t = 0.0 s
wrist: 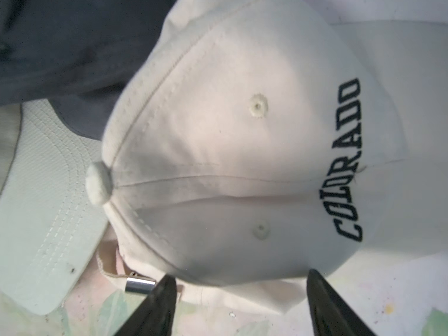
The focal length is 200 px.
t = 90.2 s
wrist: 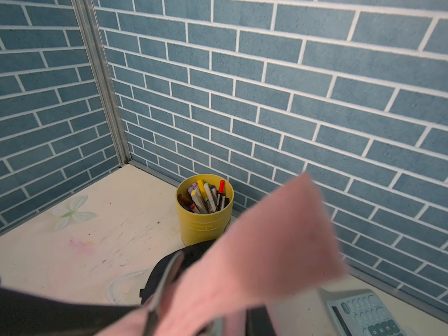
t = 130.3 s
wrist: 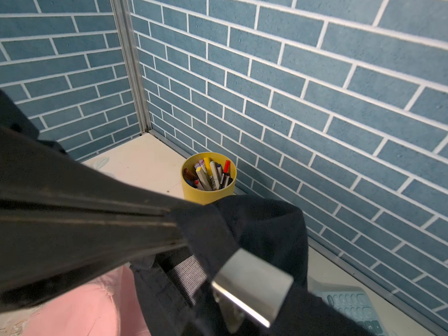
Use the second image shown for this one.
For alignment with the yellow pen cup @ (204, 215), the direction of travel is left.
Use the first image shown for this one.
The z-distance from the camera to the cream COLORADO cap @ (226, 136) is 9.7 centimeters.
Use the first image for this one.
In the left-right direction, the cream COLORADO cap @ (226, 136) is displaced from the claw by 0.5 centimeters left.
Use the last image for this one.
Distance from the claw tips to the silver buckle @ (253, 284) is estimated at 3.7 centimeters.
